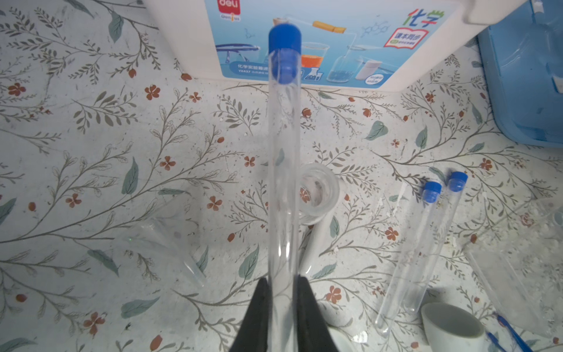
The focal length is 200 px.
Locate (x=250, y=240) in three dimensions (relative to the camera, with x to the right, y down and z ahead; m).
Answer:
(-0.032, 0.060, 0.198)

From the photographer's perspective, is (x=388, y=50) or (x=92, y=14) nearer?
(x=388, y=50)

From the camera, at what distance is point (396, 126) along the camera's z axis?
24.8 cm

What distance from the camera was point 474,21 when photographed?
6.02 inches

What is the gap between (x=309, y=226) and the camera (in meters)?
0.207

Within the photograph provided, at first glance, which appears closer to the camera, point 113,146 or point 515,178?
point 113,146

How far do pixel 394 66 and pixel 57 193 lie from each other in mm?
346

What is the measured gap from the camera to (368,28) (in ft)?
0.514

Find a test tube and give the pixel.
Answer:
(283, 146)

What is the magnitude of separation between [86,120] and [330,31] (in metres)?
0.249

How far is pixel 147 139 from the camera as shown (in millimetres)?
206

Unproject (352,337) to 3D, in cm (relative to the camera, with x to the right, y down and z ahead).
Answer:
(6.8, 14.5, 19.0)

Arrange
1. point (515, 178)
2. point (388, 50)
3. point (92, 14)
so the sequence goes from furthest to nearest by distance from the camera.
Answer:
point (515, 178) > point (92, 14) > point (388, 50)

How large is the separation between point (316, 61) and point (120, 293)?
0.268m

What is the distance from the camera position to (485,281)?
213 mm

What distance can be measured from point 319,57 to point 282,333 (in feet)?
0.650

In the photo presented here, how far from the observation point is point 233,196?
20.5 centimetres

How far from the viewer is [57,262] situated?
0.174 metres
